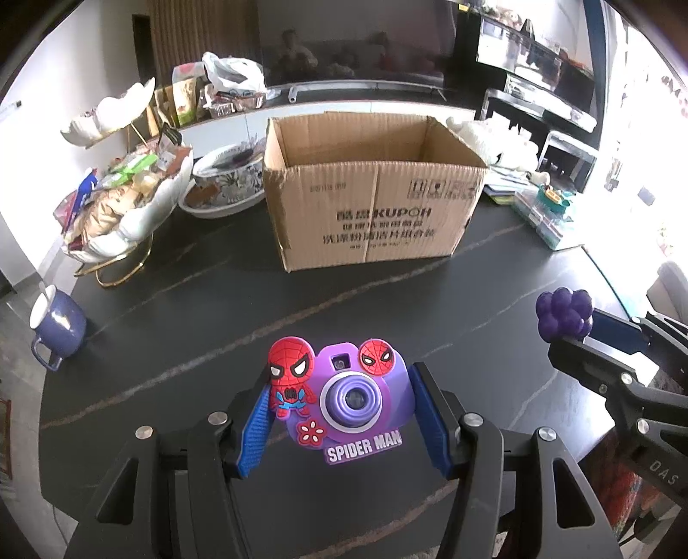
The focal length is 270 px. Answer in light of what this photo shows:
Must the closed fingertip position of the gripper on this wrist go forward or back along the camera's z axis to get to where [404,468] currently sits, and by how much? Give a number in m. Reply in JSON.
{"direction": "forward", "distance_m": 0.071}

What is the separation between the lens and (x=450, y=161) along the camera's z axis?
295 millimetres

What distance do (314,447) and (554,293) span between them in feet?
0.47

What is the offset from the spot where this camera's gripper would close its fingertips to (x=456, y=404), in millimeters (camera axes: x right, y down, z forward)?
(41, 4, -45)

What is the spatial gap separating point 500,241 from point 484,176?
0.19 meters

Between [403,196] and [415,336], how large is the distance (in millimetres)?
150

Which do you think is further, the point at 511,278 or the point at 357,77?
the point at 357,77

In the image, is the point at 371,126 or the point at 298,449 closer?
the point at 298,449

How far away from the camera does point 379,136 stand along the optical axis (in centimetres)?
31.6

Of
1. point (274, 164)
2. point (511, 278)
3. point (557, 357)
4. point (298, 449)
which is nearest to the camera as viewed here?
point (557, 357)

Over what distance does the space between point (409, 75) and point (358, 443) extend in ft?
6.18

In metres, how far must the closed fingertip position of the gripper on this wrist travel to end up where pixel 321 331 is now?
0.16

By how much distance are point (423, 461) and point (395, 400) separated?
16.0 centimetres

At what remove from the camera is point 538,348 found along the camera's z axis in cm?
26.9

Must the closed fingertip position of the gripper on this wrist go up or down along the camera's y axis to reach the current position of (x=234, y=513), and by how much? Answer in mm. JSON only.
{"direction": "down", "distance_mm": 16}

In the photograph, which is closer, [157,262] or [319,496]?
[319,496]

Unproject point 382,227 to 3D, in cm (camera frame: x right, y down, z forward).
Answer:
(4.2, -8.0, 28.8)

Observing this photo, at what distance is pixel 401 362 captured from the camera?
0.363 feet

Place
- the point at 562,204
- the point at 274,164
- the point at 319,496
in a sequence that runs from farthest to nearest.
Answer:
the point at 562,204 > the point at 274,164 > the point at 319,496

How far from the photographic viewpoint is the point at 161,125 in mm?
956

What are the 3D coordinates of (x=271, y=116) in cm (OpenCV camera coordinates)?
(-36.7, -92.3, 107.3)

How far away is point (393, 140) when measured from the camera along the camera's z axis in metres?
0.32

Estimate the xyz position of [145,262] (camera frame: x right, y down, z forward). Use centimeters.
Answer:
(-33.3, -6.0, 35.1)

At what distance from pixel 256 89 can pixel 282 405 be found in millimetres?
1554

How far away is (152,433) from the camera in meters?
0.06

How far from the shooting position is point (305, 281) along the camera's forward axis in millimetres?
327

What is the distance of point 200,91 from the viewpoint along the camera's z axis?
0.90 meters
